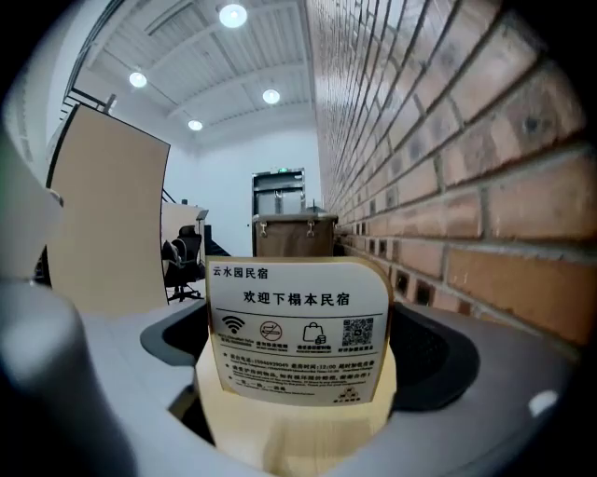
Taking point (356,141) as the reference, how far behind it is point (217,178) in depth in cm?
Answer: 417.0 cm
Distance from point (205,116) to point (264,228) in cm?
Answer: 655.0 cm
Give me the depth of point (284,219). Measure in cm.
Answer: 62.6 cm
